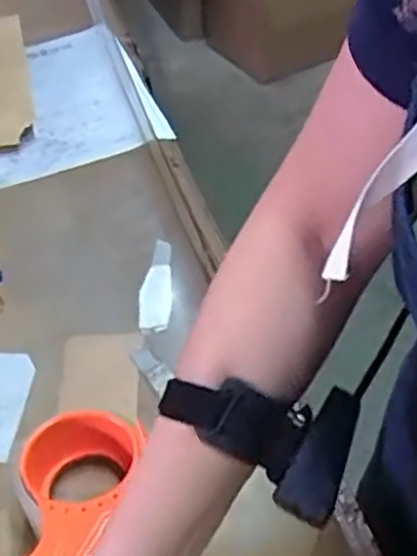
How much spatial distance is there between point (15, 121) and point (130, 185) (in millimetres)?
301

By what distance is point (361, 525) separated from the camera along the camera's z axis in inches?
20.55

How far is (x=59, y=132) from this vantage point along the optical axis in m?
0.901

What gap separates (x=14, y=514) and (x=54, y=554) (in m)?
0.094

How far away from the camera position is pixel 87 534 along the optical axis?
1.504ft

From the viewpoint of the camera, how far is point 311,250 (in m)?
0.390

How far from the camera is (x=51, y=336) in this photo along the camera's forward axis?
2.225 ft

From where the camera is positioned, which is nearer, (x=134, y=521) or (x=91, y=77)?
(x=134, y=521)

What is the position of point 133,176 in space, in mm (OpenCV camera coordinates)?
(-85, -114, 831)

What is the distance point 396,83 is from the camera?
0.308 m

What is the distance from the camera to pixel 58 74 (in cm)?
101.6

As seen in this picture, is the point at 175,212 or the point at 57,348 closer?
the point at 57,348

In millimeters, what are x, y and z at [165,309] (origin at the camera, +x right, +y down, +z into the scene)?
(-39, 28, 668)

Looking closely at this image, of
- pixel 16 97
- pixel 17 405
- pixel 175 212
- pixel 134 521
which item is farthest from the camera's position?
pixel 16 97

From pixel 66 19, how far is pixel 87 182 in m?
0.647

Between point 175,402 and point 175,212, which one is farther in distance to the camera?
point 175,212

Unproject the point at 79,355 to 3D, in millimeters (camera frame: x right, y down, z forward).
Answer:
(-111, 66, 635)

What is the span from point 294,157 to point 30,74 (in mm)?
708

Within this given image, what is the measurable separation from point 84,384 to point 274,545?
0.687 ft

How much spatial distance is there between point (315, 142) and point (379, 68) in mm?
80

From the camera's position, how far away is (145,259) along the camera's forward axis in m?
0.734

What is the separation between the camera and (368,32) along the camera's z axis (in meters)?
0.311

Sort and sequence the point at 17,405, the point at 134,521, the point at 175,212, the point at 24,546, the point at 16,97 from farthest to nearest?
the point at 16,97 → the point at 175,212 → the point at 17,405 → the point at 24,546 → the point at 134,521
